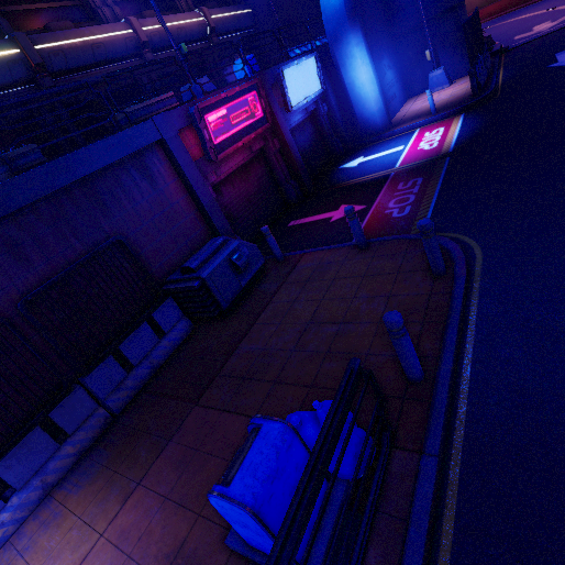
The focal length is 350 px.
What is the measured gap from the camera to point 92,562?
4.63 m

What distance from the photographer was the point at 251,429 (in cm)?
385

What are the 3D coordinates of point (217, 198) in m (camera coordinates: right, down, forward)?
(-2.14, -2.77, 11.29)

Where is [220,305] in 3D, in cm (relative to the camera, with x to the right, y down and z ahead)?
(-144, 50, 810)

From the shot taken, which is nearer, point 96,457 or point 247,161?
point 96,457

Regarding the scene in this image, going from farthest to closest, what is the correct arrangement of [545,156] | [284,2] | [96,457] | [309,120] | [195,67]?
[284,2], [195,67], [309,120], [545,156], [96,457]

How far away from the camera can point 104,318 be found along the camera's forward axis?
761 cm

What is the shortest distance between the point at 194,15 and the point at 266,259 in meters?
14.9

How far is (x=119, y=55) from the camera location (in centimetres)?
1376

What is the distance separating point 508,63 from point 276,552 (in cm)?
2360

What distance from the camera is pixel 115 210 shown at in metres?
7.94

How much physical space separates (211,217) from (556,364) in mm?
8161

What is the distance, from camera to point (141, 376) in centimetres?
751

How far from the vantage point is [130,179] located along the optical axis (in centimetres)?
827

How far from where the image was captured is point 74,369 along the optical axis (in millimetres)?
7064

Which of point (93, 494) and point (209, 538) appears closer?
point (209, 538)

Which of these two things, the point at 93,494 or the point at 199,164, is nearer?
the point at 93,494

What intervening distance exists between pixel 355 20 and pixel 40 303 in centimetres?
1637

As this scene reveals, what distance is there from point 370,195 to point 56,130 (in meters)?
11.4

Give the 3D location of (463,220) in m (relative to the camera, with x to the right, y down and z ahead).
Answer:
(3.94, -1.38, 7.72)

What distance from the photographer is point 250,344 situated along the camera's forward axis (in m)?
7.06

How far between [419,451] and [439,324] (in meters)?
1.99

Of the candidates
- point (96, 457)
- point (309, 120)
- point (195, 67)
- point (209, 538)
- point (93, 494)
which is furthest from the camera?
point (195, 67)
